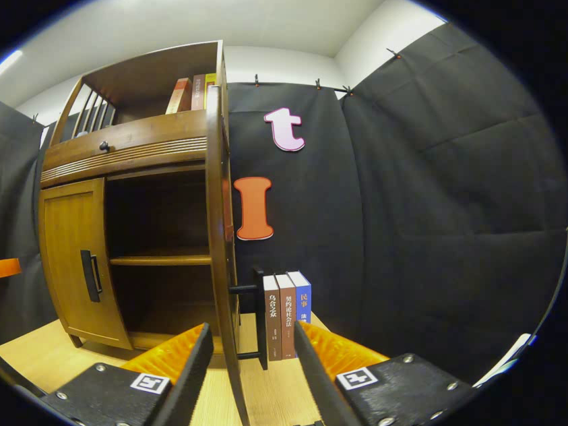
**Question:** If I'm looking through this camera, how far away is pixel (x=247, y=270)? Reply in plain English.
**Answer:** The estimated depth of pixel (x=247, y=270) from the camera is 100.7 cm.

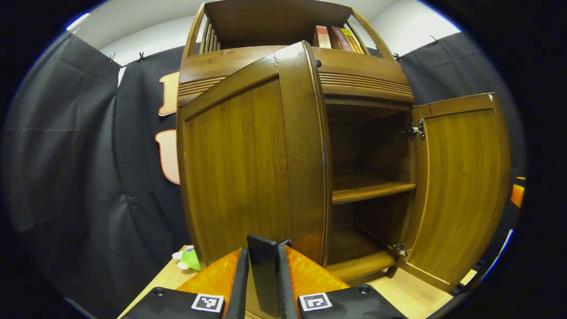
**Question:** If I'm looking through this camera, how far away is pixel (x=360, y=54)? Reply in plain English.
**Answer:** The estimated depth of pixel (x=360, y=54) from the camera is 33.7 cm.

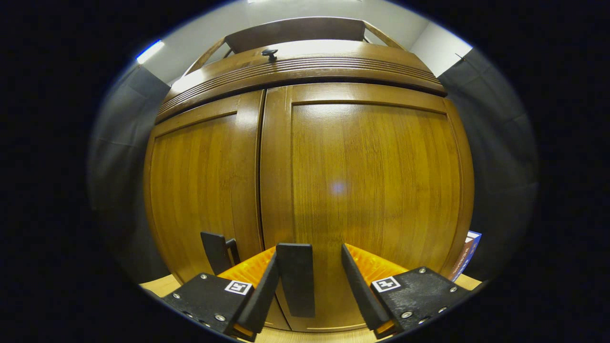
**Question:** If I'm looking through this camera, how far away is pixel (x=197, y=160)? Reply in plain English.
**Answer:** The estimated depth of pixel (x=197, y=160) from the camera is 17.7 cm.

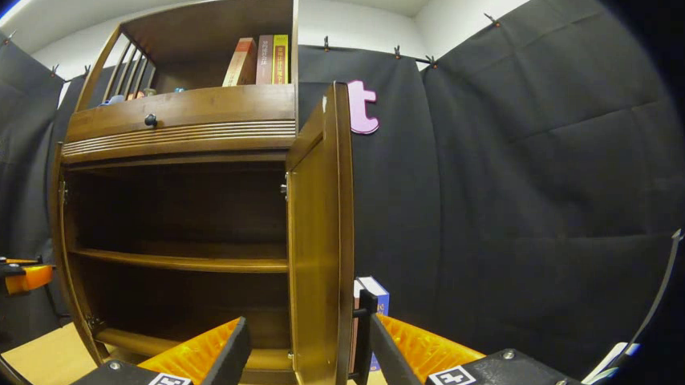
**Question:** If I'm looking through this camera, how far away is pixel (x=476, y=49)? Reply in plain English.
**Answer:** The estimated depth of pixel (x=476, y=49) from the camera is 93.3 cm.

